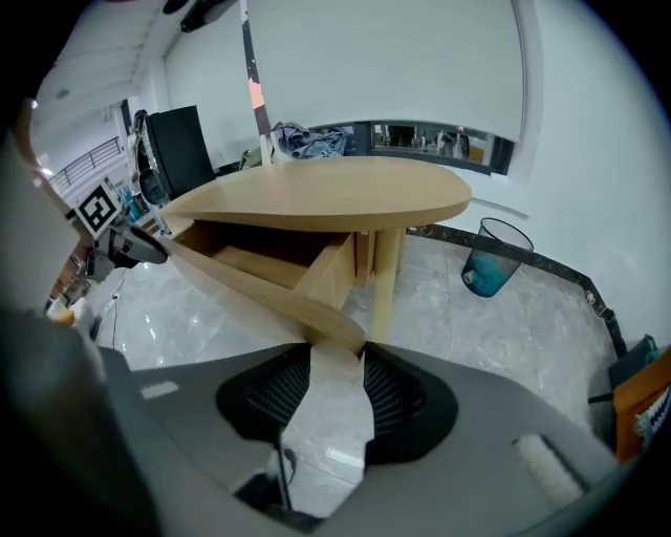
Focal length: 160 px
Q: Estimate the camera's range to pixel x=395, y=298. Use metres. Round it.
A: Looks like 0.58 metres.
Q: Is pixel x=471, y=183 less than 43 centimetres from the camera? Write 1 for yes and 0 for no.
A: 0
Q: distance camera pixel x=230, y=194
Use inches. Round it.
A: It's roughly 9 inches from the lens.
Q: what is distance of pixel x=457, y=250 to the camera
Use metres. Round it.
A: Roughly 0.76 metres from the viewpoint.
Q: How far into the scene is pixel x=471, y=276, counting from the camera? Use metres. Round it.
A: Estimated at 0.56 metres.
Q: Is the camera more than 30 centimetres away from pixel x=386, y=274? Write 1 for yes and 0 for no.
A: 0
